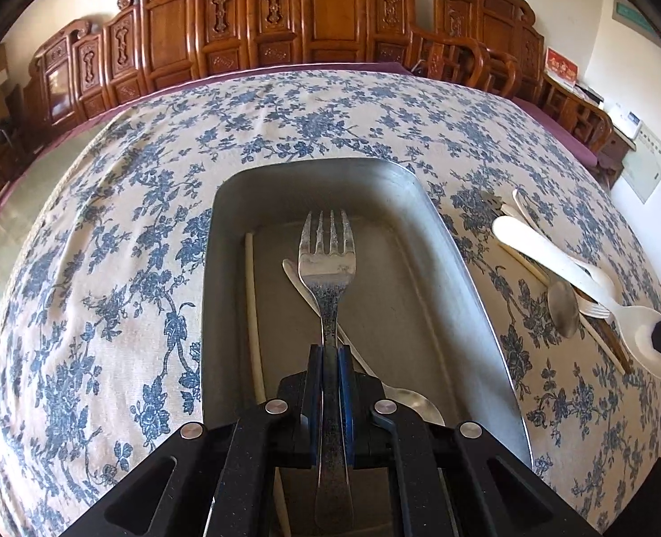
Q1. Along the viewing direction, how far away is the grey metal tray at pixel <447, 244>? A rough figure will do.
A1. ~13 cm

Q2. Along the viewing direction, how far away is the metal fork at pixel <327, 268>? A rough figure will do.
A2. ~13 cm

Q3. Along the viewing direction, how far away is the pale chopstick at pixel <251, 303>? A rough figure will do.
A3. ~16 cm

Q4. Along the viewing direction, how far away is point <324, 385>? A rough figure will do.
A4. ~10 cm

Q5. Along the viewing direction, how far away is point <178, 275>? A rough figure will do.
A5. ~18 cm

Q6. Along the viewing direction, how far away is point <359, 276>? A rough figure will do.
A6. ~18 cm

